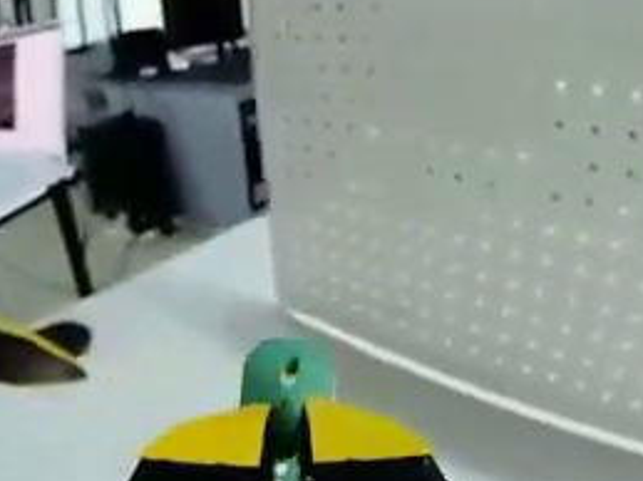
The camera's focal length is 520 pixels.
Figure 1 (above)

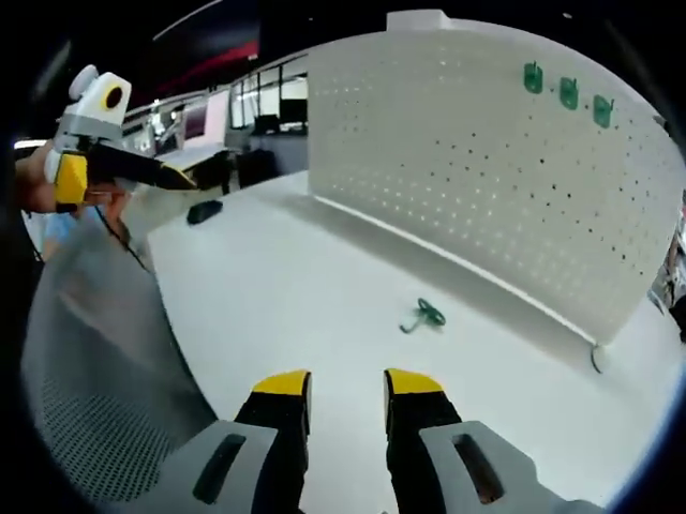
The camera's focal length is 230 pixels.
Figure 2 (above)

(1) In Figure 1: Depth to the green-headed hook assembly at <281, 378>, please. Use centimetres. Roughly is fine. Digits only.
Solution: 13
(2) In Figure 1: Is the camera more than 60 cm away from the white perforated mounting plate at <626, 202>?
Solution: nope
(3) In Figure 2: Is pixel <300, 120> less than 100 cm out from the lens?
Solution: nope
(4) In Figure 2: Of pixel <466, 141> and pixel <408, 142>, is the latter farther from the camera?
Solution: yep
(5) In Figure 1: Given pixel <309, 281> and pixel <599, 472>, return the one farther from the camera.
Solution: pixel <309, 281>
